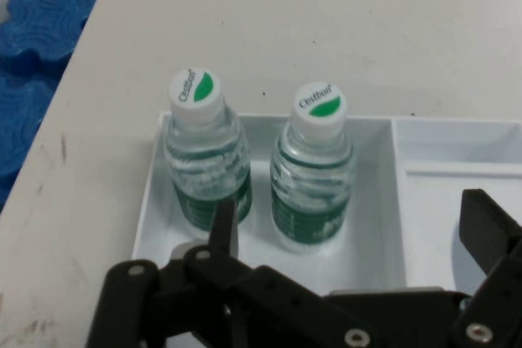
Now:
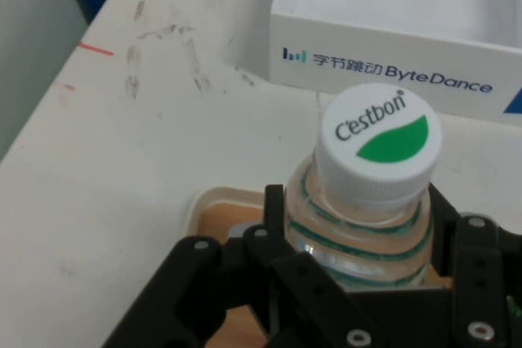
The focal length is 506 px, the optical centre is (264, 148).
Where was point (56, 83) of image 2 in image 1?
out of view
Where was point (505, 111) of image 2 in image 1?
out of view
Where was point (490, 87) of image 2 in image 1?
out of view
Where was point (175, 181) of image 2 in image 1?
out of view
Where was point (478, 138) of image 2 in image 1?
out of view
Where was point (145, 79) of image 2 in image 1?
out of view
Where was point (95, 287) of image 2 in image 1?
out of view
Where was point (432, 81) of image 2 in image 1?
out of view
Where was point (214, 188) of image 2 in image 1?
out of view
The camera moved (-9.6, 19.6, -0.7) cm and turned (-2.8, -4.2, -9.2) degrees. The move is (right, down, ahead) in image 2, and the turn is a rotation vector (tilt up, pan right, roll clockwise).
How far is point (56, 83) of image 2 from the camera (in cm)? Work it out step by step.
Match in image 1: out of view, so can't triangulate
Estimated depth ~ 43.3 cm
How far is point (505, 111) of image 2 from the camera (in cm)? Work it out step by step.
Match in image 1: out of view, so can't triangulate
Estimated depth ~ 40.0 cm
